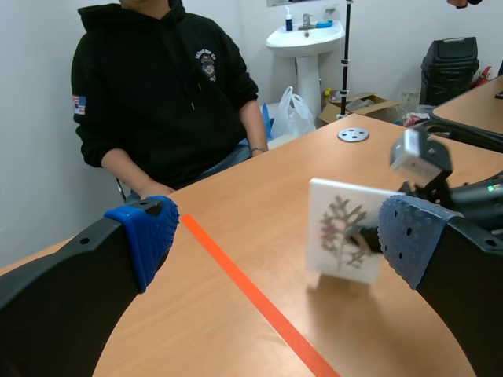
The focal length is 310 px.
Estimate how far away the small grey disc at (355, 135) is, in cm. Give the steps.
Real size ≈ 7.5 cm
Endpoints: (338, 135), (368, 135)
Size in pixels = 368 − 338 = 30 px
Depth = focal length × real size ÷ size in pixels = 310 × 7.5 ÷ 30 = 77.5 cm
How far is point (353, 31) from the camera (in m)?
2.236
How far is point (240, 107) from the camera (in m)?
1.052
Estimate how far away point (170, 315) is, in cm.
41.2
